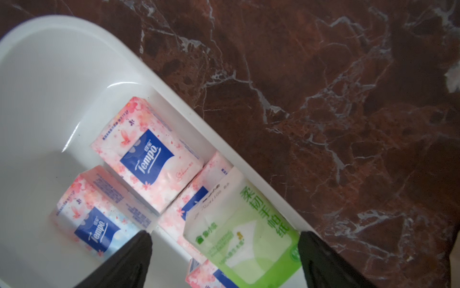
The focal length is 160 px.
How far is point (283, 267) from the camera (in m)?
0.11
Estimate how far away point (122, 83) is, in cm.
14.5
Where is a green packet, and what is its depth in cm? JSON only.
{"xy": [237, 229], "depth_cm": 10.0}
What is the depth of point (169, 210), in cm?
13.2
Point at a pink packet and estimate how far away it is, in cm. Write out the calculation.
Pixel: (138, 144)
Edges: (113, 119), (184, 187)
Size in the image = √((184 − 113)² + (187 − 119)²) = 98 px
Real size ≈ 7.2 cm
Depth = focal length × real size / size in the image = 160 × 7.2 / 98 = 11.8 cm
